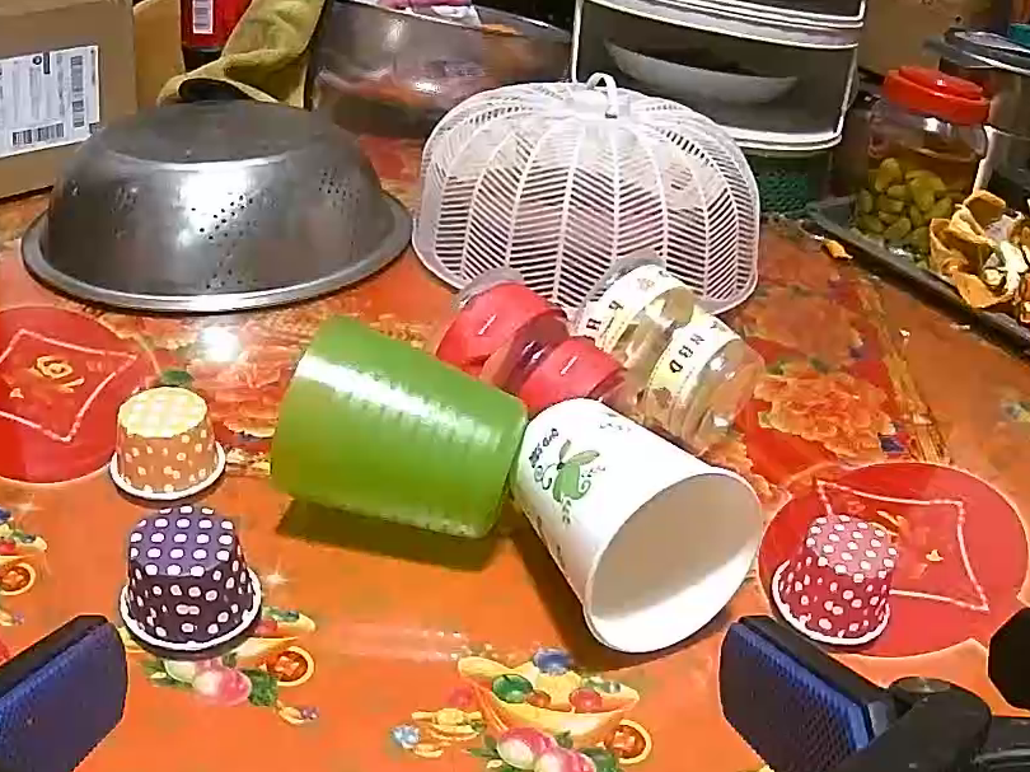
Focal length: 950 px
(1) If the white paper cup near (632, 525) were knocked directly away from the steel colander near (219, 207), would it slide toward the left or right edge of the picture? Format: JSON
Solution: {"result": "right"}
(2) Suppose a laser rangefinder on the camera measures both. Which reflection returns later, the white paper cup near (632, 525) or the steel colander near (219, 207)? Format: JSON
Solution: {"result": "the steel colander"}
(3) Does `assert z(the steel colander near (219, 207)) <= z(the green cup near (391, 426))` pass, with z the distance along the camera's optical axis? Format: JSON
Solution: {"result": "no"}
(4) If the green cup near (391, 426) and the white paper cup near (632, 525) were packed in a box in reverse order from how the photo shows them, which side would the white paper cup near (632, 525) be on, right or left? Format: JSON
Solution: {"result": "left"}
(5) If the two objects switched spots, which would shift right in the camera's view, the steel colander near (219, 207) or the green cup near (391, 426)? Format: JSON
Solution: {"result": "the steel colander"}
